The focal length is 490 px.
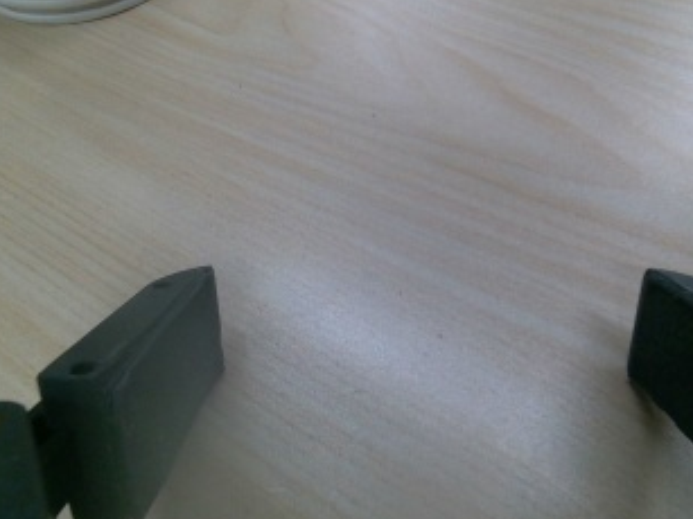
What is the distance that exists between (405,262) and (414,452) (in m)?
0.04

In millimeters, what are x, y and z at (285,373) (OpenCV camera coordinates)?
(-12, 23, 101)

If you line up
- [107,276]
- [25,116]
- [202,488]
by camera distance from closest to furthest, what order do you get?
1. [202,488]
2. [107,276]
3. [25,116]

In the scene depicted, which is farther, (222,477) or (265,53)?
(265,53)

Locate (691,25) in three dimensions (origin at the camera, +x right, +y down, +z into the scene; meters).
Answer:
(0.106, -0.072, 0.143)

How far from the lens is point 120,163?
130 mm

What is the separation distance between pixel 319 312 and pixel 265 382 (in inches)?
0.72

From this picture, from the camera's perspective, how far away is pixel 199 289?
0.08 meters

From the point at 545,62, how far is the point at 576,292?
7.3 cm

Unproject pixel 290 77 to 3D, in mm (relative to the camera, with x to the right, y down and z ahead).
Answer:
(-16, -52, 142)

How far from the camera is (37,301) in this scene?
0.369 ft

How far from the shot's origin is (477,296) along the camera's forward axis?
10.6 cm

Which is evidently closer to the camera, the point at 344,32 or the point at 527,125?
the point at 527,125

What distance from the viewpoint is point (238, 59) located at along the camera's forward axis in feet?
0.48

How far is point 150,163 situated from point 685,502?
0.14 meters

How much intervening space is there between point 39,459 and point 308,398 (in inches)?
1.97

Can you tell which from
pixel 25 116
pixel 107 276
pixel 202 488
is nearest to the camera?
pixel 202 488

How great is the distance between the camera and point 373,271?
0.362 feet

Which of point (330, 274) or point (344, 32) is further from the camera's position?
point (344, 32)

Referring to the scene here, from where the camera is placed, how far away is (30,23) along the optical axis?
0.524ft

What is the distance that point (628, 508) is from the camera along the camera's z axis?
8.4 centimetres

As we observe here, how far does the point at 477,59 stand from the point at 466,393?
0.319ft

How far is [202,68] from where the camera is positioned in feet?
0.48
